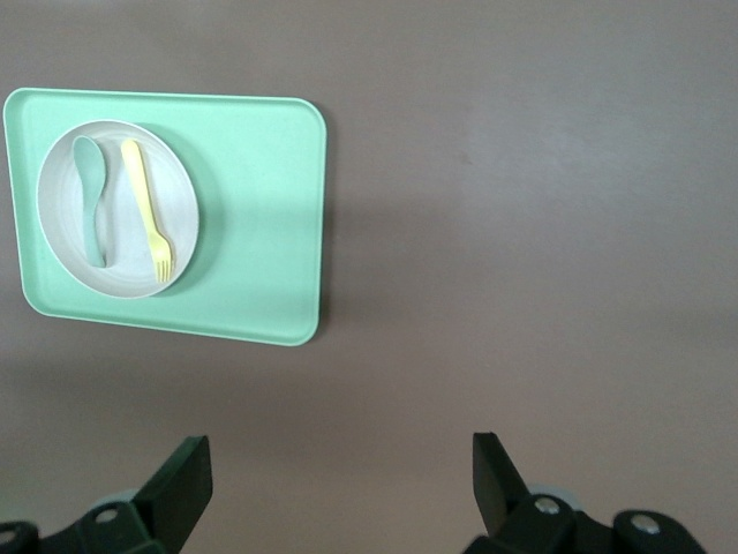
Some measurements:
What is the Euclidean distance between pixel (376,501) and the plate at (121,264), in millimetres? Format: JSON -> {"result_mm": 418}
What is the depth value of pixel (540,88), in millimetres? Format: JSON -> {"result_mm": 423}
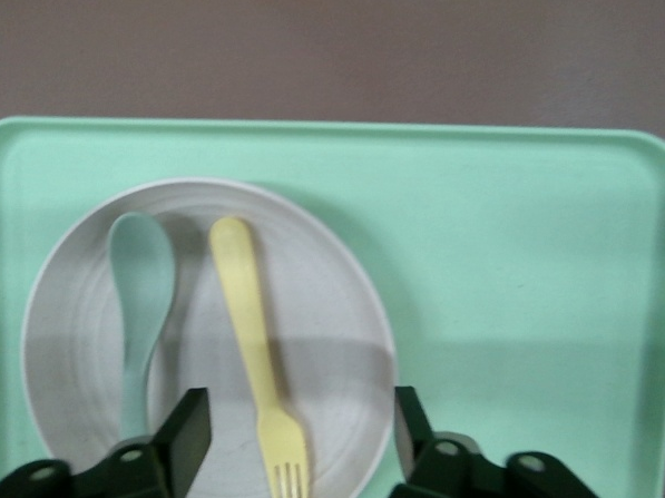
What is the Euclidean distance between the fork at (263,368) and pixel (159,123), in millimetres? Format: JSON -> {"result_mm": 143}
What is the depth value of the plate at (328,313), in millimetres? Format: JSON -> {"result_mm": 230}
